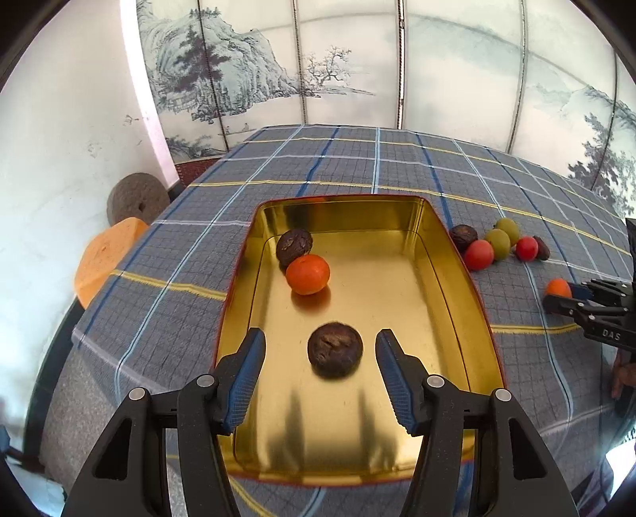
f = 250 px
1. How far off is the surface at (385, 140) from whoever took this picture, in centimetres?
48.5 centimetres
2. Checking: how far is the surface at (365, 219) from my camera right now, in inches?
10.1 inches
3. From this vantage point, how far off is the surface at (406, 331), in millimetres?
188 millimetres
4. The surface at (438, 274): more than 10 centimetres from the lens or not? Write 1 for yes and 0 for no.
1
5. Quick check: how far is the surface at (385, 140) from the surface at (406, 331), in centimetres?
46.0 centimetres
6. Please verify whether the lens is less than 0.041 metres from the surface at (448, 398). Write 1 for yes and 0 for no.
0
